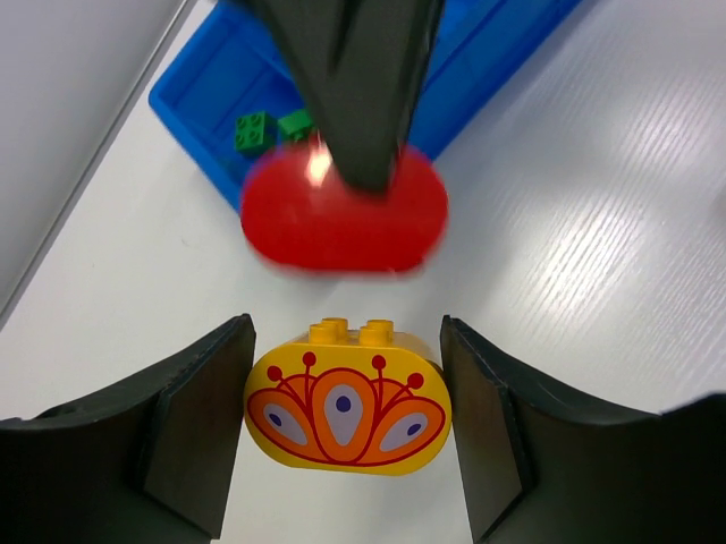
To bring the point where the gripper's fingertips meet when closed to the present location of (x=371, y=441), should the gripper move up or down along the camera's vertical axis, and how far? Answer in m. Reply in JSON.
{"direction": "down", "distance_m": 0.030}

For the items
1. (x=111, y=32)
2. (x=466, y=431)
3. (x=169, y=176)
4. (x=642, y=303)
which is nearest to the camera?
(x=466, y=431)

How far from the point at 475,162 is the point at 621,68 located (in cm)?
11.2

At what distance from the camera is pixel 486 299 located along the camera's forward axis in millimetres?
302

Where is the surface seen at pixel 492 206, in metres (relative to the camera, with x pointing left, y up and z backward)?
(-0.088, 0.046, -0.313)

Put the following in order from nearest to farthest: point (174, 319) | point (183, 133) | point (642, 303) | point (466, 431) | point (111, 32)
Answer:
point (466, 431), point (642, 303), point (183, 133), point (174, 319), point (111, 32)

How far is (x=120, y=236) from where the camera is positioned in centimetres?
46.2

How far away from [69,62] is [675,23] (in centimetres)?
56.5

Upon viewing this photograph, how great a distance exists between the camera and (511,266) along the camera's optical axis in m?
0.300

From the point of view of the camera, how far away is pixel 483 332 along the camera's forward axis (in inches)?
11.75

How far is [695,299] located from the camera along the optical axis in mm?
255

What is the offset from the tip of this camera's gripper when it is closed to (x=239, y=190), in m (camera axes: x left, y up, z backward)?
(0.079, 0.073, -0.150)

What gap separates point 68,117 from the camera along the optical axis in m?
0.506

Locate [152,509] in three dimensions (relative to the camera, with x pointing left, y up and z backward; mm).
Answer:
(39, -43, -79)

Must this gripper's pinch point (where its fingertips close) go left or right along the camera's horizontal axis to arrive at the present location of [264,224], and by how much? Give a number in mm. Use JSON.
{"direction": "left", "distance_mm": 24}

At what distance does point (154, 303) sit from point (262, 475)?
0.195m

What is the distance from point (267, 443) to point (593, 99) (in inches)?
11.87

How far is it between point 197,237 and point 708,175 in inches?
15.61

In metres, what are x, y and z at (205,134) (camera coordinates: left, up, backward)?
(0.142, 0.122, -0.389)

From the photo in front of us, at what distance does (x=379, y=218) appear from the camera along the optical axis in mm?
128

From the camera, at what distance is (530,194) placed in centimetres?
30.4

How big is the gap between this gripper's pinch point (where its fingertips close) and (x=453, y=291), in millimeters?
176

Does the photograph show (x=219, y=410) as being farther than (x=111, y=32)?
No

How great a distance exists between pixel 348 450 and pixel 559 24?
1.099ft

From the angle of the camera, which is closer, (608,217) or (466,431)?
(466,431)

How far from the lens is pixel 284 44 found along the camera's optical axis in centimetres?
12.3

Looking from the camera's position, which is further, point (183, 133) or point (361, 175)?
point (183, 133)
